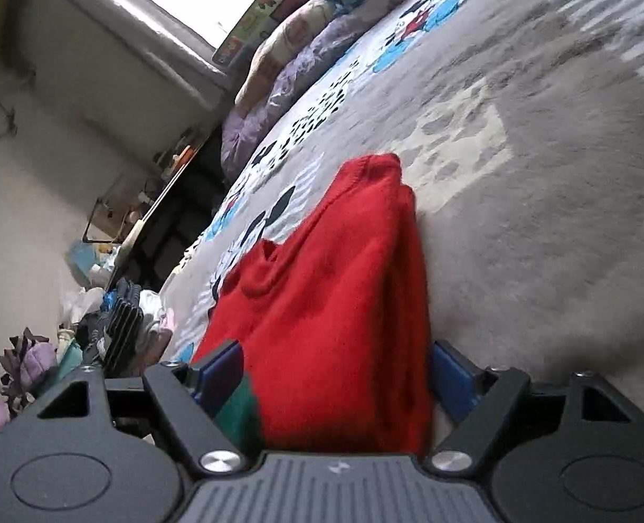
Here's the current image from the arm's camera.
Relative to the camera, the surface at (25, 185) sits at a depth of 173.7 centimetres.
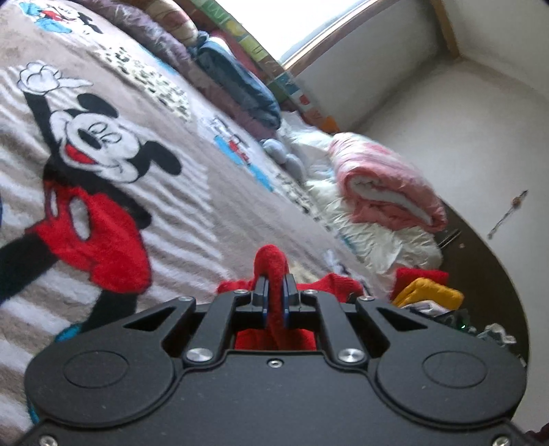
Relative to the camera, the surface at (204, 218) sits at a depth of 25.2 centimetres.
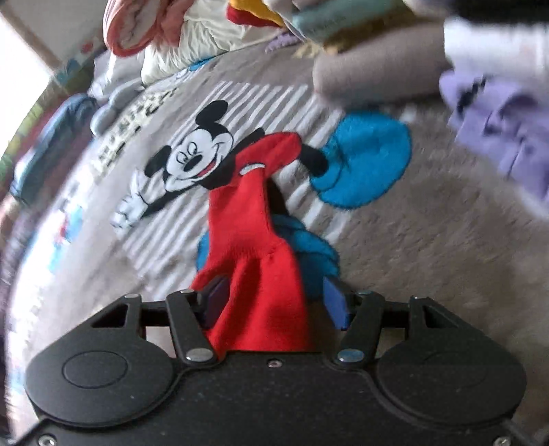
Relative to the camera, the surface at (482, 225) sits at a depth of 12.6 centimetres.
